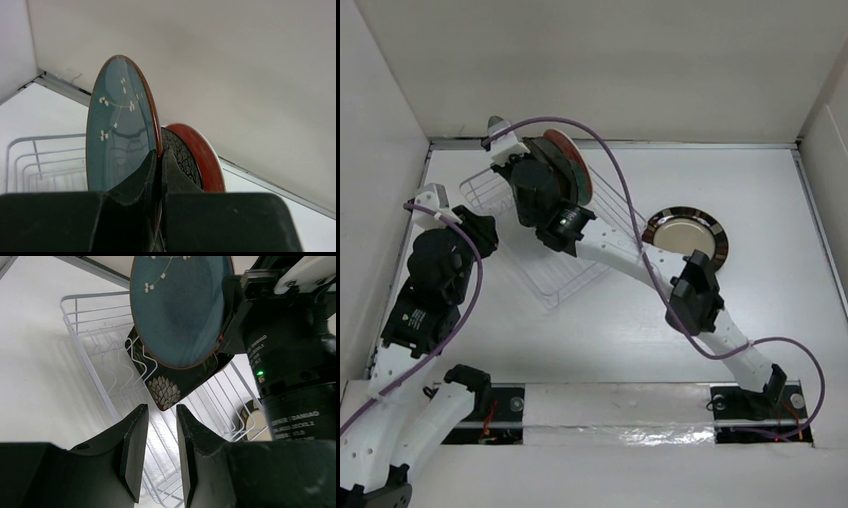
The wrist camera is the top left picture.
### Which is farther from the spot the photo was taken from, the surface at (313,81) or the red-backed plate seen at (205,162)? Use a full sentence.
Comparing the red-backed plate seen at (205,162) and the surface at (313,81), the more distant object is the surface at (313,81).

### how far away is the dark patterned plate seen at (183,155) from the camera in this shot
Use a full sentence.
The dark patterned plate seen at (183,155) appears at a camera distance of 294 mm.

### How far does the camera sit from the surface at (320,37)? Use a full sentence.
From the look of it, the surface at (320,37) is 358 mm from the camera.

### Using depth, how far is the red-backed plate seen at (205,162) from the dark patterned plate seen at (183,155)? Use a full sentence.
The actual distance between the red-backed plate seen at (205,162) and the dark patterned plate seen at (183,155) is close to 31 mm.

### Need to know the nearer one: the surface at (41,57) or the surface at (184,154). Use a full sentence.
When the surface at (41,57) and the surface at (184,154) are compared by distance to the camera, the closer is the surface at (184,154).

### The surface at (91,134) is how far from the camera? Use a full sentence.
Looking through the camera, the surface at (91,134) is about 277 mm away.

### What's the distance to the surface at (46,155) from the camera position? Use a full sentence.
From the look of it, the surface at (46,155) is 429 mm from the camera.

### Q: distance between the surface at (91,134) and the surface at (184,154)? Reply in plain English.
Straight-line distance, the surface at (91,134) to the surface at (184,154): 130 mm.

